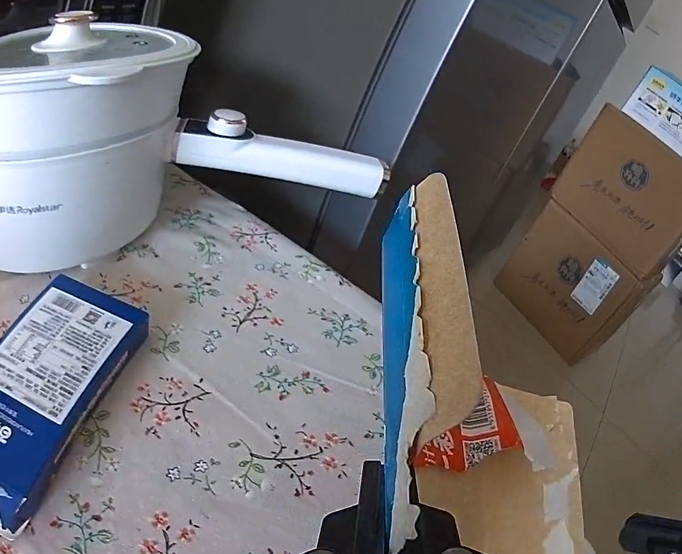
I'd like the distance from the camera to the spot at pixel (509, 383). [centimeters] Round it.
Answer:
90 centimeters
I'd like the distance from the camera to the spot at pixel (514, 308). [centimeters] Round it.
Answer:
116 centimeters
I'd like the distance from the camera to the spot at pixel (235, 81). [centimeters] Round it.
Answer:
62 centimeters
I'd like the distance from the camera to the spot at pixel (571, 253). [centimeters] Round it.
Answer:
99 centimeters
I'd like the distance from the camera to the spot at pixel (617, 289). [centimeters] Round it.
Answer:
91 centimeters
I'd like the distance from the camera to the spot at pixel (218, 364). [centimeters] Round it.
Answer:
31 centimeters
